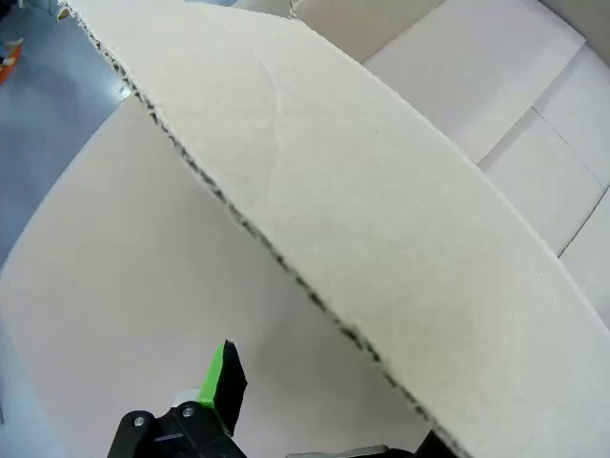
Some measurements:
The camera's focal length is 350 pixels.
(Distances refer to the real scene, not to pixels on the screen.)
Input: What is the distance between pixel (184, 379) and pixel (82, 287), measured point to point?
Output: 142 mm.
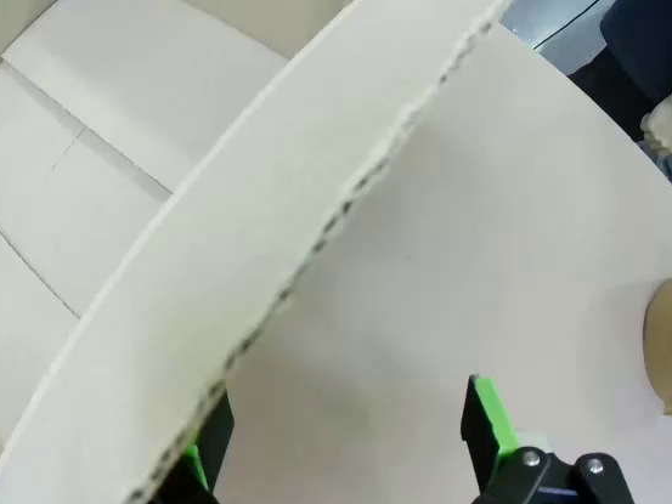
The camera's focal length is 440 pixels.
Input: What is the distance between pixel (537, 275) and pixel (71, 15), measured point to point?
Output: 413 mm.
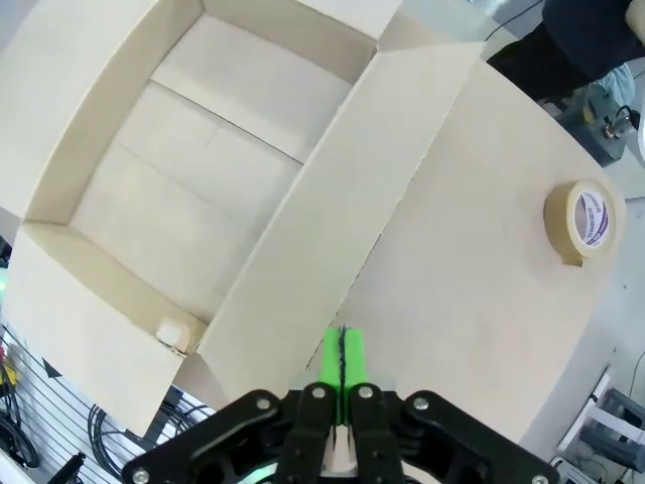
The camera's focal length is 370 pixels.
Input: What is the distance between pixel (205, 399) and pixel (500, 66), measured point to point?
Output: 1196 mm.
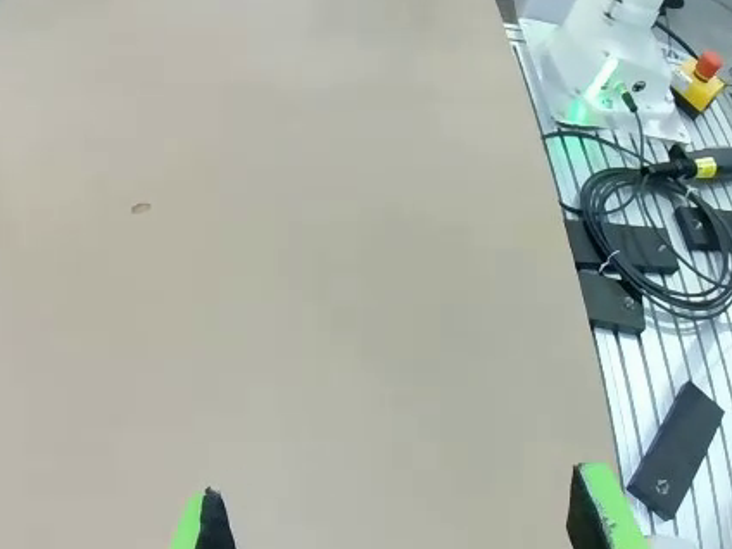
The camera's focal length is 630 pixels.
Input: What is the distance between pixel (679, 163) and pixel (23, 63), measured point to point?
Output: 802 mm.
